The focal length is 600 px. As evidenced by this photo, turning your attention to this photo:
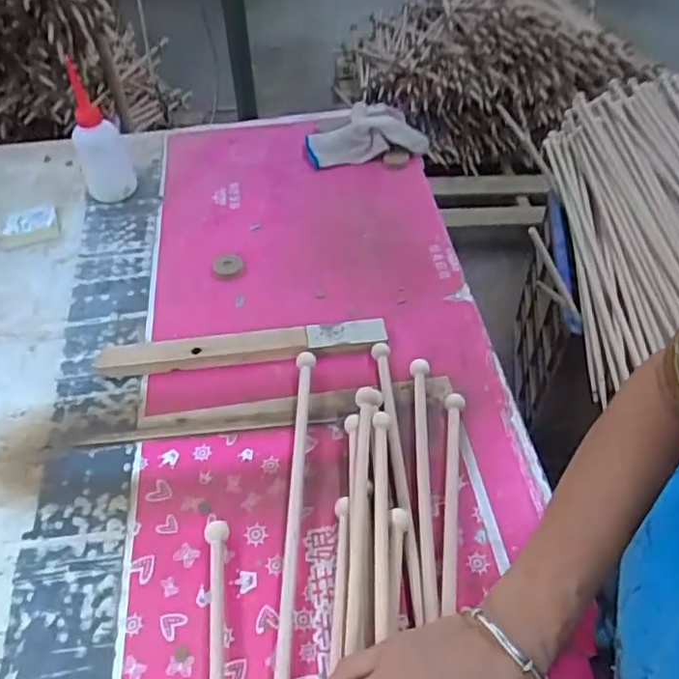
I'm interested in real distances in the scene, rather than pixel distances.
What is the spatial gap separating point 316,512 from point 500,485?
0.522ft

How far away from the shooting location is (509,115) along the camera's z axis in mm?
1620

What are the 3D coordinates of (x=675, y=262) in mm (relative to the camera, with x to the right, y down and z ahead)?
(565, -130, 1016)

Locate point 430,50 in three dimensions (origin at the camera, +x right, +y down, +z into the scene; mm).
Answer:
(245, -779, 1626)

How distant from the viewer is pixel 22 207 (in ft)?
2.618

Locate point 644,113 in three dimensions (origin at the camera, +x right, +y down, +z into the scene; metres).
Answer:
(0.571, -0.423, 1.129)

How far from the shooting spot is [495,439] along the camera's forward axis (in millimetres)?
547

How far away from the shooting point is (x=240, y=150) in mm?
861

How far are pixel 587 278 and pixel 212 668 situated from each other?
0.807 meters

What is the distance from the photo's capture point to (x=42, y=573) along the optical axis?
1.569ft

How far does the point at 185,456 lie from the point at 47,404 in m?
0.155

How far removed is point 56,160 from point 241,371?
0.482 m

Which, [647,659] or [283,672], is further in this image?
[283,672]

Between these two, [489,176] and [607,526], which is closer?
[607,526]

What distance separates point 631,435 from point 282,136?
24.53 inches

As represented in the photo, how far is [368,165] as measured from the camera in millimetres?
809

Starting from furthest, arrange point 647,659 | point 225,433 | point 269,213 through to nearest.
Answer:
point 269,213 > point 225,433 > point 647,659

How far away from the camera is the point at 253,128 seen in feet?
2.885

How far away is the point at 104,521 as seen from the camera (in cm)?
50.6

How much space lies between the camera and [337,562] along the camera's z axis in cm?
46.7

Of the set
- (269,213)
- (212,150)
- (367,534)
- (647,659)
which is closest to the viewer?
(647,659)

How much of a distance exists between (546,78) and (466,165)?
286 millimetres

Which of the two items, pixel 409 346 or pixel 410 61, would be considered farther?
pixel 410 61
